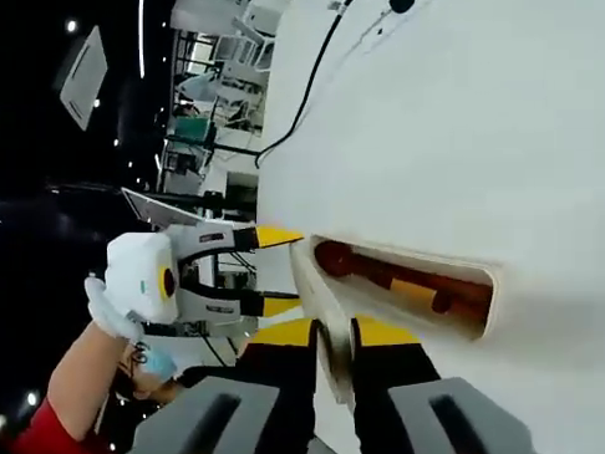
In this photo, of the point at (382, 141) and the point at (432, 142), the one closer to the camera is the point at (432, 142).
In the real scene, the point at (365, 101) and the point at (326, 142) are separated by 9.4cm, point to point.
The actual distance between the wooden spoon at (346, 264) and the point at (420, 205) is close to 10.6cm.
